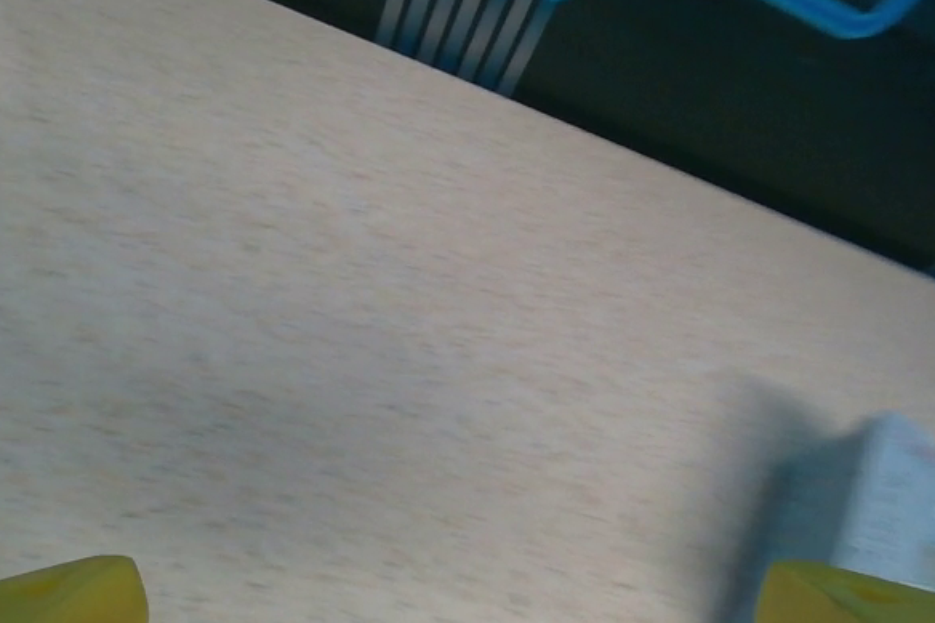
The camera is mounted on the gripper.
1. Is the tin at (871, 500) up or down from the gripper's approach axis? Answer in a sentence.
It's down in the gripper's frame.
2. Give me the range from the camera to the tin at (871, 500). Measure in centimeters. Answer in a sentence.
Its depth is about 31.1 centimetres.
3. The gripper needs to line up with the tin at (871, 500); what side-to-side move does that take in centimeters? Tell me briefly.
Roughly 21.3 centimetres to the right.
